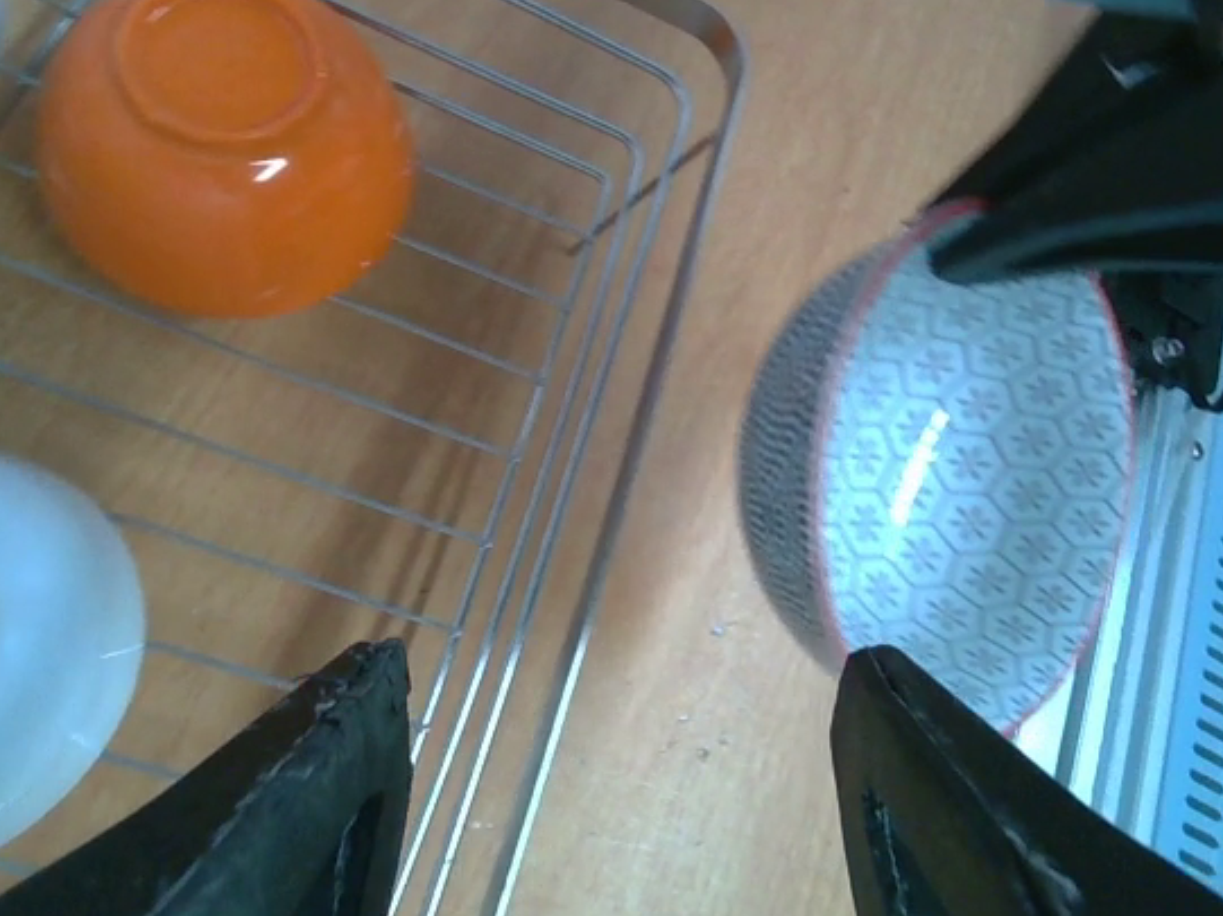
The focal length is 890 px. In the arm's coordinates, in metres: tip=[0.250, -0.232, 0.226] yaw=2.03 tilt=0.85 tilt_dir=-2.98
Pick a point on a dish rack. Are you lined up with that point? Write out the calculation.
Dish rack: pixel (405, 455)
Going straight down, the gripper lands at: (421, 698)
Offset right in the image ≈ -0.012 m
Offset up in the image ≈ 0.081 m
Image right, in the arm's axes = (cos(yaw), sin(yaw)) = (cos(2.03), sin(2.03)) = (-0.443, 0.896)
Image up, in the arm's axes = (-sin(yaw), cos(yaw)) = (-0.896, -0.443)
Move = offset right * image right + offset up * image up = -0.012 * (-0.443, 0.896) + 0.081 * (-0.896, -0.443) = (-0.067, -0.047) m
Target = tip + move = (0.250, -0.232) + (-0.067, -0.047) = (0.183, -0.279) m
Distance to move = sqrt((-0.067)^2 + (-0.047)^2) = 0.082 m
Lined up (within 0.02 m)? 0.082 >= 0.02, so no
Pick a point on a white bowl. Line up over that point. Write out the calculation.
White bowl: pixel (23, 634)
Going straight down, the gripper lands at: (421, 698)
Offset right in the image ≈ -0.099 m
Offset up in the image ≈ 0.012 m
Image right, in the arm's axes = (cos(yaw), sin(yaw)) = (cos(2.03), sin(2.03)) = (-0.443, 0.896)
Image up, in the arm's axes = (-sin(yaw), cos(yaw)) = (-0.896, -0.443)
Move = offset right * image right + offset up * image up = -0.099 * (-0.443, 0.896) + 0.012 * (-0.896, -0.443) = (0.033, -0.094) m
Target = tip + move = (0.250, -0.232) + (0.033, -0.094) = (0.283, -0.326) m
Distance to move = sqrt(0.033^2 + (-0.094)^2) = 0.100 m
Lined up already (within 0.02 m)? 0.100 >= 0.02, so no
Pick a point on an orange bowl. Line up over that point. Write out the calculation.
Orange bowl: pixel (229, 170)
Going straight down, the gripper lands at: (421, 698)
Offset right in the image ≈ -0.073 m
Offset up in the image ≈ 0.137 m
Image right, in the arm's axes = (cos(yaw), sin(yaw)) = (cos(2.03), sin(2.03)) = (-0.443, 0.896)
Image up, in the arm's axes = (-sin(yaw), cos(yaw)) = (-0.896, -0.443)
Move = offset right * image right + offset up * image up = -0.073 * (-0.443, 0.896) + 0.137 * (-0.896, -0.443) = (-0.090, -0.126) m
Target = tip + move = (0.250, -0.232) + (-0.090, -0.126) = (0.160, -0.358) m
Distance to move = sqrt((-0.090)^2 + (-0.126)^2) = 0.155 m
Lined up already (within 0.02 m)? 0.155 >= 0.02, so no
